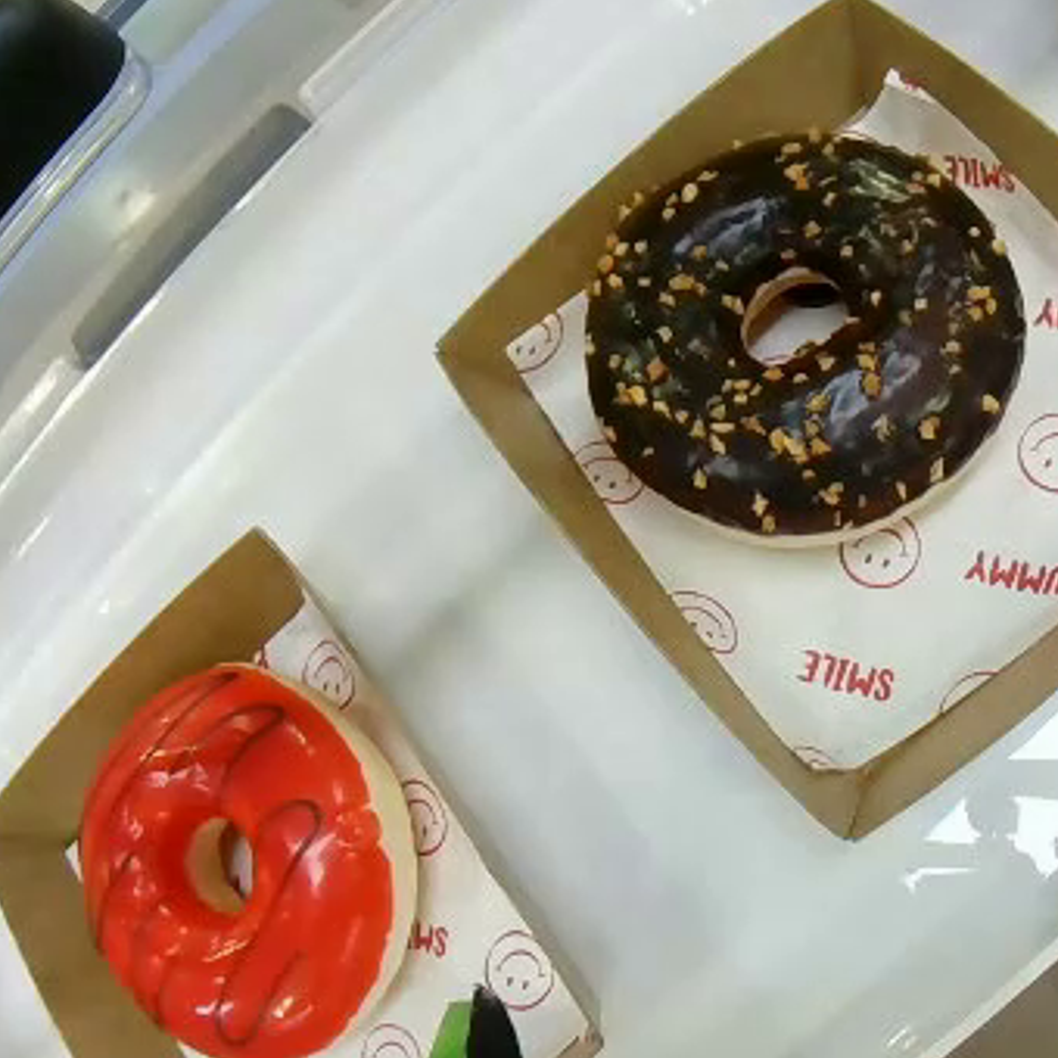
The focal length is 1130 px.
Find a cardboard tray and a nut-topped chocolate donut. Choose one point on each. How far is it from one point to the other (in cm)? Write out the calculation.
Cardboard tray: at (813, 76), depth ≈ 23.8 cm
Nut-topped chocolate donut: at (826, 440), depth ≈ 21.5 cm
Offset across the image ≈ 8.9 cm
Depth offset = 23.8 − 21.5 = 2.3 cm
Total distance = √(offset across the image² + depth offset²) = √(8.9² + 2.3²) = 9.2 cm
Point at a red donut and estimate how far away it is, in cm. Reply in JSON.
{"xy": [259, 978], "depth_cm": 23.4}
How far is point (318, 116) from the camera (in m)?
0.282
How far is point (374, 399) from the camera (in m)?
0.276
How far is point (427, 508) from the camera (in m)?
0.267
